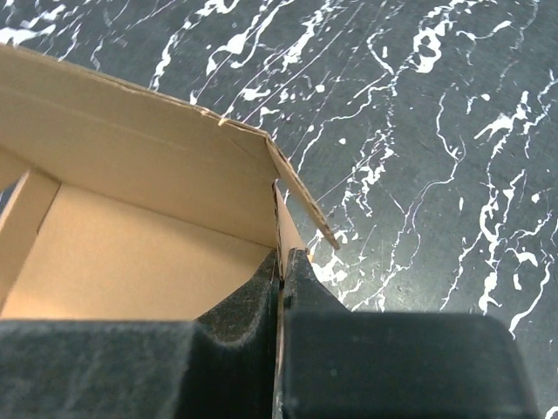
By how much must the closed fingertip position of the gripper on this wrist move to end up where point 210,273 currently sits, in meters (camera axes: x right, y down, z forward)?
(-0.049, 0.025, 0.112)

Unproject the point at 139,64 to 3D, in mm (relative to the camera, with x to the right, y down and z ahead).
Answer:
(-114, -118, 317)

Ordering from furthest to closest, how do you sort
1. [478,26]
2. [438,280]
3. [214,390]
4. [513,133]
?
[478,26] > [513,133] > [438,280] > [214,390]

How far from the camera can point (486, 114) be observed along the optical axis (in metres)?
0.295

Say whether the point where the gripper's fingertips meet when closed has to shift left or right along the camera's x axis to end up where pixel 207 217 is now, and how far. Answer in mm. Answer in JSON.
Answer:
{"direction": "left", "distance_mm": 47}

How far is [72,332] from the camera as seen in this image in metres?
0.034

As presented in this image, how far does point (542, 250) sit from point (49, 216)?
35.7 cm

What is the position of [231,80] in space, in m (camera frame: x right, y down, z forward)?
(-0.038, -0.104, 0.310)

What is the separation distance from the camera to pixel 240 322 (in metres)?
0.077

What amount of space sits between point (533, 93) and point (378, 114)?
0.132 m

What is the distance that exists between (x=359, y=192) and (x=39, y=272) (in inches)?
9.06

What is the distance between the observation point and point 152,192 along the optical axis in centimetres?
22.4

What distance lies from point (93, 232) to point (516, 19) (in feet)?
1.261

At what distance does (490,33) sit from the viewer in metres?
0.313

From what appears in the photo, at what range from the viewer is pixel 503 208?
0.277m

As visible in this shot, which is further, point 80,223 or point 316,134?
point 316,134

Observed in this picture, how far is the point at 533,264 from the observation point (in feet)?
0.872

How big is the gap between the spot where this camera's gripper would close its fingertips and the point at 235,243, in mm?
117

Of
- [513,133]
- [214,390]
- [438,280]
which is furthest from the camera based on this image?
[513,133]

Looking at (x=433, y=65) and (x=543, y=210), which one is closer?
(x=543, y=210)

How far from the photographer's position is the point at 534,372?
0.249m

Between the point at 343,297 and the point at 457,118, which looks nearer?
the point at 343,297

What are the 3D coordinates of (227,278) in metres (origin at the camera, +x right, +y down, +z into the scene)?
(-0.034, 0.047, 0.260)

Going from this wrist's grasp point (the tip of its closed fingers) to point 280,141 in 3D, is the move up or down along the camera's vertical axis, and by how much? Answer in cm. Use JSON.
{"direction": "up", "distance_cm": 7.2}

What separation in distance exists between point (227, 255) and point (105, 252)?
0.275ft

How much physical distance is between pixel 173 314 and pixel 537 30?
37.7 cm

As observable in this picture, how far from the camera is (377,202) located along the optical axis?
0.282 meters
